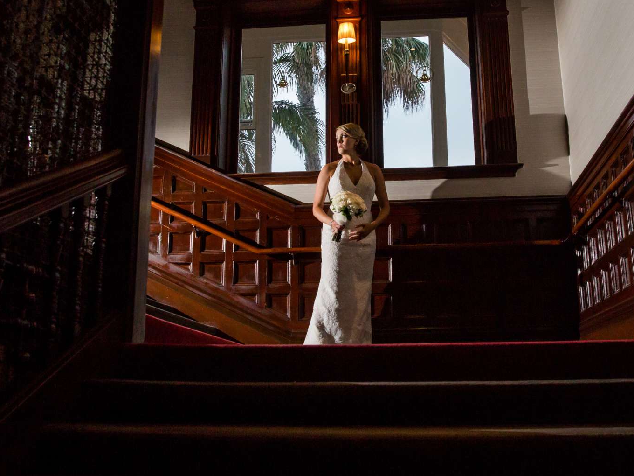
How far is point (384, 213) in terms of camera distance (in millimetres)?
4848

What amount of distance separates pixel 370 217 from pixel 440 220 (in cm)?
157

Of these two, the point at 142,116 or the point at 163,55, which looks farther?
the point at 163,55

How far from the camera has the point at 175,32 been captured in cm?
750

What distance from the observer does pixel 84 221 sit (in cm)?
283

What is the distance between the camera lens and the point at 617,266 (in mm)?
4667

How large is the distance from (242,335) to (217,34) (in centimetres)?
308

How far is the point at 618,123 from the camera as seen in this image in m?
4.53

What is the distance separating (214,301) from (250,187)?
1.07 metres

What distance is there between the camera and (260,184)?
694 cm

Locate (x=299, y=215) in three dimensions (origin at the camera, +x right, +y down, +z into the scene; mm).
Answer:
(-153, -205, 6609)

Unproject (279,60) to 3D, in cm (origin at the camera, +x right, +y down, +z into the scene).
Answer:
(-92, -433, 1795)

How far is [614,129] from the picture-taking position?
4661 millimetres

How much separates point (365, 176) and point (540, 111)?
2609mm

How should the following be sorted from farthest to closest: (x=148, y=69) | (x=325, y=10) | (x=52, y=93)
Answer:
(x=325, y=10), (x=148, y=69), (x=52, y=93)

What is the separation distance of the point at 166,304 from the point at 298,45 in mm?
13670

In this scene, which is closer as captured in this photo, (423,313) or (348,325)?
(348,325)

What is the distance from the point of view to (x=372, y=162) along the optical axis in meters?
6.92

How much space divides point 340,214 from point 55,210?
233 centimetres

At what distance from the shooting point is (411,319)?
6323mm

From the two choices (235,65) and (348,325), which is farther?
(235,65)

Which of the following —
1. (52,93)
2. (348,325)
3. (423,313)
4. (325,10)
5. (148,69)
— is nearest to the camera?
(52,93)

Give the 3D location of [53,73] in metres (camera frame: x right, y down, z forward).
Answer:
(-0.99, -0.62, 2.84)
